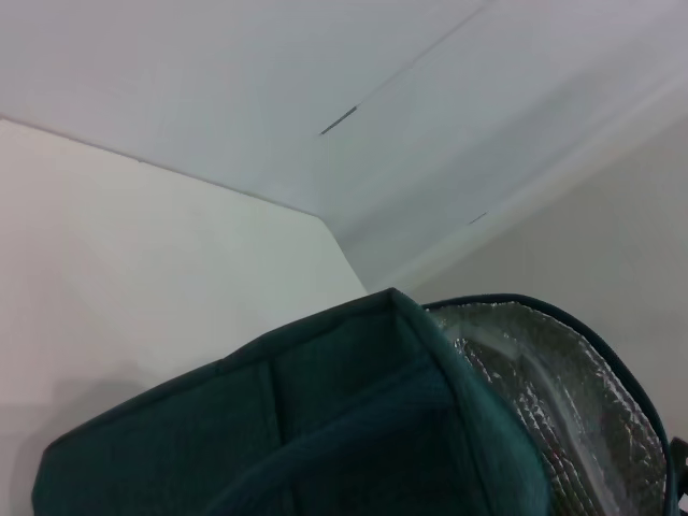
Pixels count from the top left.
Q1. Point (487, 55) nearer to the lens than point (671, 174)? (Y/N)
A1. Y.

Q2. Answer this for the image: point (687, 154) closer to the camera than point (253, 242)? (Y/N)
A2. N.

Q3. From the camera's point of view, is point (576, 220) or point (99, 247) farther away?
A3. point (576, 220)

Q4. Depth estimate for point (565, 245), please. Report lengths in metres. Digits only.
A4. 1.43

